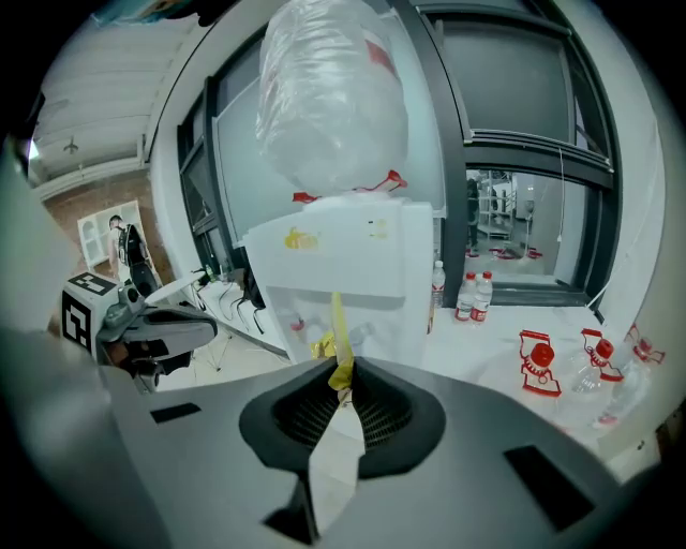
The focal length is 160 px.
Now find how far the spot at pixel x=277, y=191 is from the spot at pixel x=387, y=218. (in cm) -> 110.1 centimetres
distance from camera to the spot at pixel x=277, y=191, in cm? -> 97.3 centimetres
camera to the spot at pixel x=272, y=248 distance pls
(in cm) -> 23.3 centimetres
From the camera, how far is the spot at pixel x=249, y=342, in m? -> 1.236 metres
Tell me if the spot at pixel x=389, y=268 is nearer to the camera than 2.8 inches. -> no
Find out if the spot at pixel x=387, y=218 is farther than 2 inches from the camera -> yes
